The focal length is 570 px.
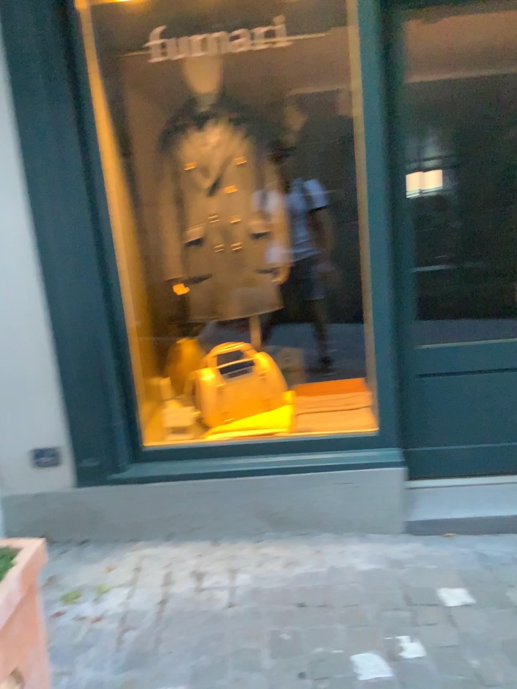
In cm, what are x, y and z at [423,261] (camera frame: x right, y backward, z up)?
(64, -221, 29)

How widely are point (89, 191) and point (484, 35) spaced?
2323 millimetres

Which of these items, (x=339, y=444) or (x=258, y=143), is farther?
(x=258, y=143)

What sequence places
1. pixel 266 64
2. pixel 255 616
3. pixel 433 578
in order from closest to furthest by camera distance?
pixel 255 616
pixel 433 578
pixel 266 64

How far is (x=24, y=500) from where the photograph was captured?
87.3 inches

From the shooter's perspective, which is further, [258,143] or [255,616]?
[258,143]

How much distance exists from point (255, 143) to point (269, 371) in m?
1.02

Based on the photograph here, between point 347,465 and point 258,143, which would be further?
point 258,143

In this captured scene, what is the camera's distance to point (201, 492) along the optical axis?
221cm

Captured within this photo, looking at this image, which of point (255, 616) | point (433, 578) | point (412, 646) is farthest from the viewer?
point (433, 578)

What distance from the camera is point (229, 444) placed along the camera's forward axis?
227 centimetres

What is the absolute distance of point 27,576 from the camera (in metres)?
1.12

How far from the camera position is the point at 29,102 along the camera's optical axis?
1968mm

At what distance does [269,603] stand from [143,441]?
36.3 inches

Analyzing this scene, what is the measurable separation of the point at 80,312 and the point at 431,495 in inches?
60.1

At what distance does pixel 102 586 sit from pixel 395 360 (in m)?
1.40

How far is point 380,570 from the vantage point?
196 cm

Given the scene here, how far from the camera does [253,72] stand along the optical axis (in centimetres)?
326

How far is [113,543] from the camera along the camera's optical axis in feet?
7.39

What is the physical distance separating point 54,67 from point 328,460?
1.74m

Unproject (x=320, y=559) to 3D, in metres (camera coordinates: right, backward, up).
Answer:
(0.23, -2.04, -0.80)

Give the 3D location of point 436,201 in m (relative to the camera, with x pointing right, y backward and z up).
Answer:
(0.67, -2.15, 0.51)

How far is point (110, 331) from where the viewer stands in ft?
7.18
